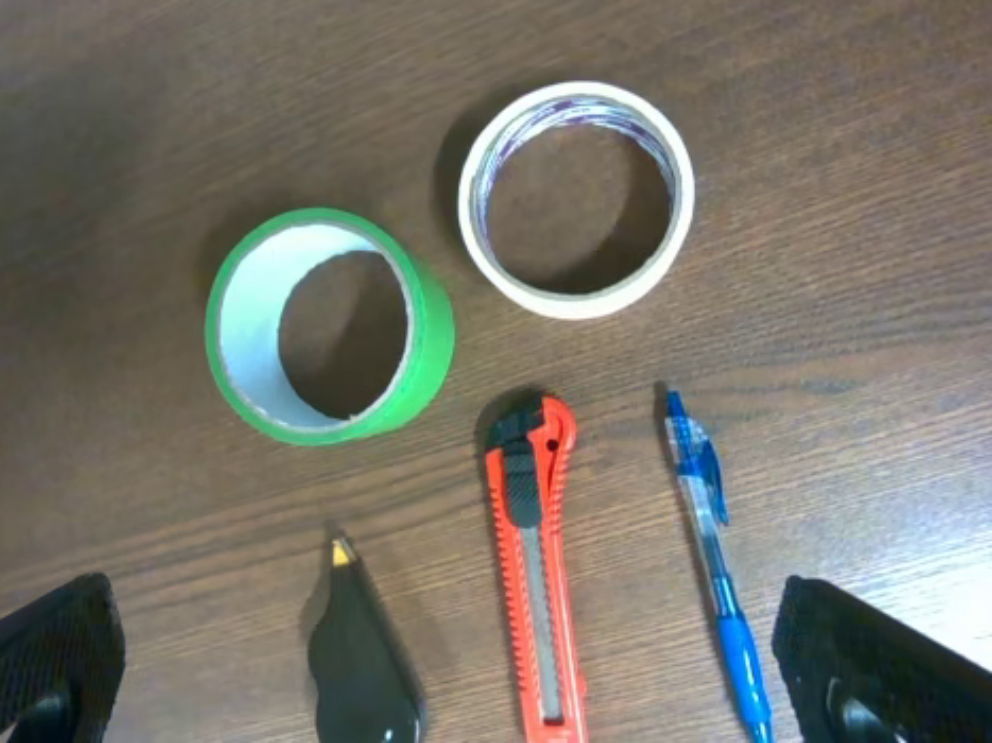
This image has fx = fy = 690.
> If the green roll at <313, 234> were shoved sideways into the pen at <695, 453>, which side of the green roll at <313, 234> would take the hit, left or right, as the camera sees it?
right
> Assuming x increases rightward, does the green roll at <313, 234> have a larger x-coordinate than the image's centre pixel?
no
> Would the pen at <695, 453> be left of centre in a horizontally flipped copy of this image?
yes
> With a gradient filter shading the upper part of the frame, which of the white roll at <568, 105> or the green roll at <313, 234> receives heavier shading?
the white roll
